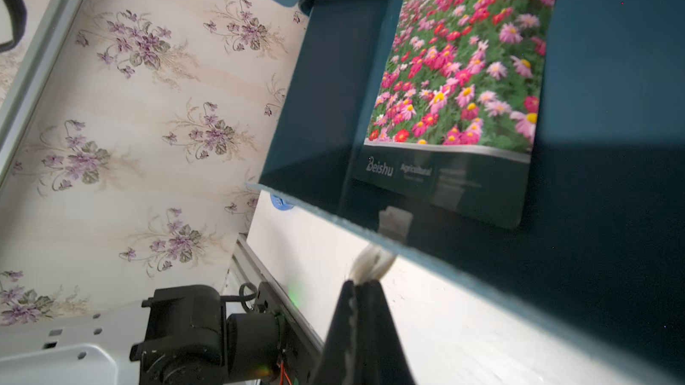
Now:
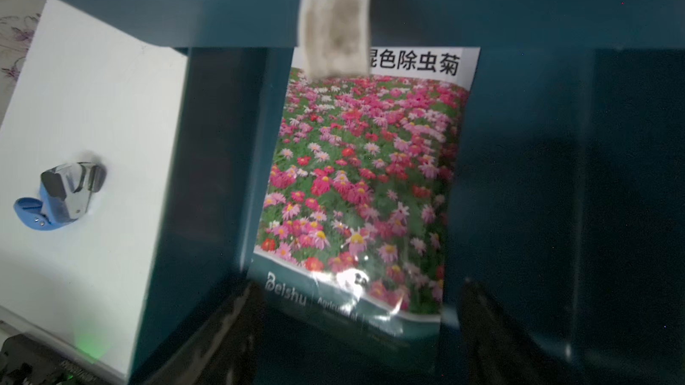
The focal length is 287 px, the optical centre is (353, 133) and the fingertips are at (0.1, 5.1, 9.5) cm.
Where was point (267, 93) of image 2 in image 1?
[387, 25]
